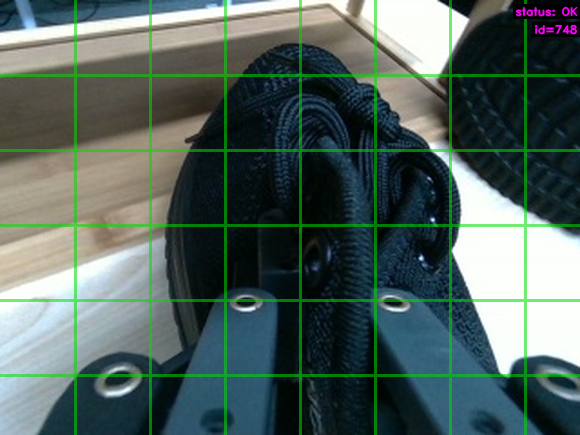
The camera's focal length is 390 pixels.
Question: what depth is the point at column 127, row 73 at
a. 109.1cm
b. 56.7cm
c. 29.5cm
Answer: c

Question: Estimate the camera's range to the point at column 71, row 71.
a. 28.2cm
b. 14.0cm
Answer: a

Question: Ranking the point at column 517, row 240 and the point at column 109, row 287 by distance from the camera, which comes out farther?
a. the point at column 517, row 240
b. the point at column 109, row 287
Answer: a

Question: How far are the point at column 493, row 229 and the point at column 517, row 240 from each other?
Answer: 1.6cm.

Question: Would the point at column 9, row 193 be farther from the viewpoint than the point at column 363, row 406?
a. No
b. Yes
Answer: b

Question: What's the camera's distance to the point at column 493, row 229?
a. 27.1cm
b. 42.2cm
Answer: a

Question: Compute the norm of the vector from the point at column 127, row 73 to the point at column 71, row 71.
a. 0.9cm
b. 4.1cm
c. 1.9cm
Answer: b

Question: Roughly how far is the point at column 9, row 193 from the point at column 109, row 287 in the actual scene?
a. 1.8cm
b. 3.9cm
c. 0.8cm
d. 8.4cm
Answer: d

